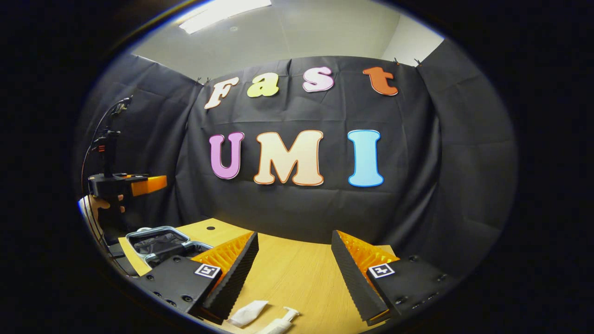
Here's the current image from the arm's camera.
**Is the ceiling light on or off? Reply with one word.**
On

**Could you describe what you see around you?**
I'm looking through a fisheye lens at a light wooden table surrounded by black cloth, with large colourful letters spelling 'Fast UMI' on the cloth behind it. My two black and orange fingers reach in from the bottom, with small white objects on the table near them. On the left there is some black and orange equipment and a container with a bluish rim.

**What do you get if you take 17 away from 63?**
Taking 17 away from 63 leaves 46.

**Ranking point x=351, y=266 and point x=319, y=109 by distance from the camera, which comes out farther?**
point x=319, y=109

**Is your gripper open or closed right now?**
My gripper is open, with a clear gap between its two fingers.

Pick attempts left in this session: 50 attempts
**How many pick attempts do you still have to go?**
50 attempts

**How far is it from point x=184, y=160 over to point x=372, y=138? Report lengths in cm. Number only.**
132.9

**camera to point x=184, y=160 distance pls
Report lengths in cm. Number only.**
94.0

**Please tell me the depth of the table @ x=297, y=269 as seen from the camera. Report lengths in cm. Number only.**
44.5

